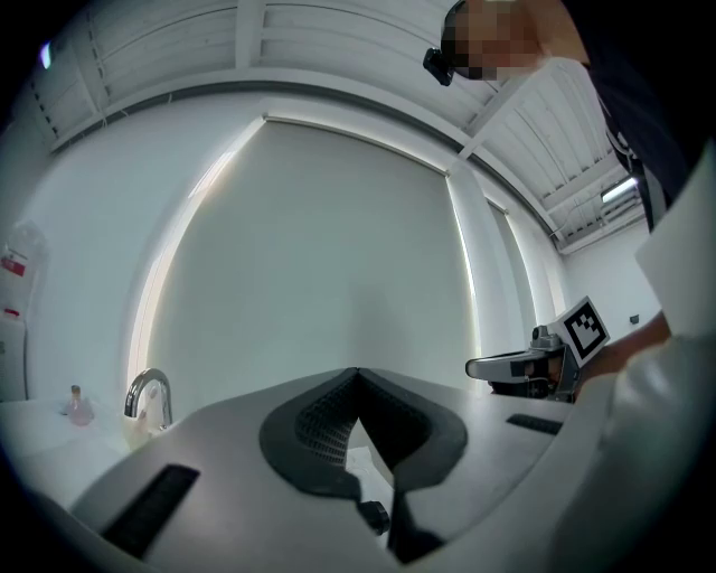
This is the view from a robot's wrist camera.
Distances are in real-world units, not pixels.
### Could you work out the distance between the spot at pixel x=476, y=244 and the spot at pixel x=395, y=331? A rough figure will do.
Somewhere around 913 mm.

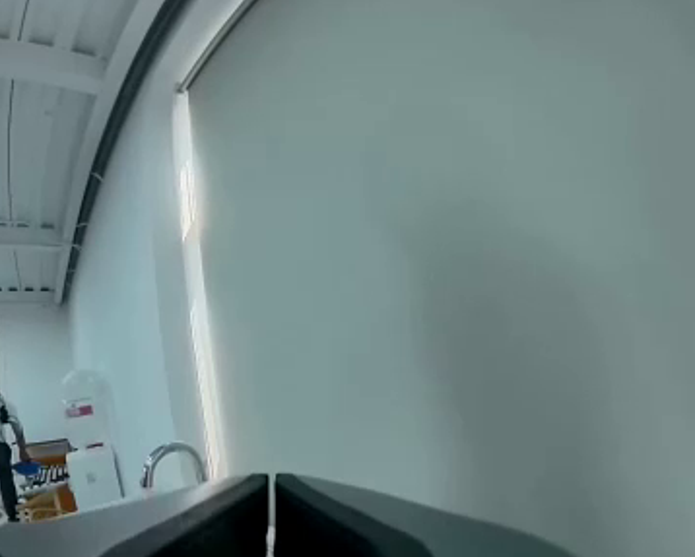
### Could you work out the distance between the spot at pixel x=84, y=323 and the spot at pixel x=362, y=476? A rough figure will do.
Somewhere around 2720 mm.

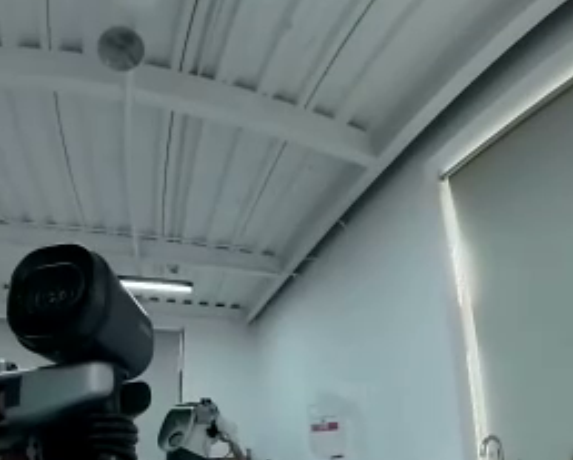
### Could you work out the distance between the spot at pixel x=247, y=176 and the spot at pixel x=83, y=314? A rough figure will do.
Somewhere around 2600 mm.

